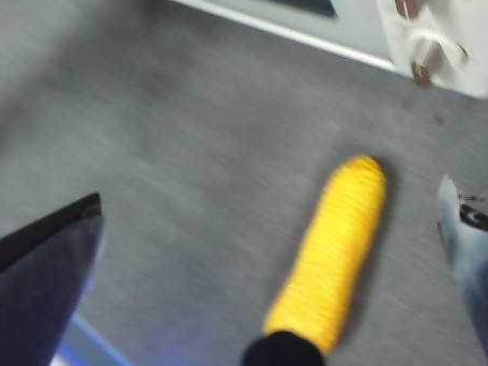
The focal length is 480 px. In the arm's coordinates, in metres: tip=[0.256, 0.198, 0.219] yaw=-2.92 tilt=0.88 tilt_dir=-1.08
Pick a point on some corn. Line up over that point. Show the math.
Corn: pixel (337, 249)
Going straight down, the gripper lands at: (368, 295)
Error right in the picture ~ -0.015 m
Error up in the picture ~ 0.024 m
Picture right, in the arm's axes = (cos(yaw), sin(yaw)) = (cos(-2.92), sin(-2.92)) = (-0.976, -0.220)
Picture up, in the arm's axes = (-sin(yaw), cos(yaw)) = (0.220, -0.976)
Move = error right * picture right + error up * picture up = -0.015 * (-0.976, -0.220) + 0.024 * (0.220, -0.976) = (0.020, -0.020) m
Goal = tip + move = (0.256, 0.198) + (0.020, -0.020) = (0.276, 0.178) m
Length of the move = sqrt(0.020**2 + (-0.020)**2) = 0.028 m
Lined up to begin with (within 0.02 m)? 0.028 >= 0.02, so no
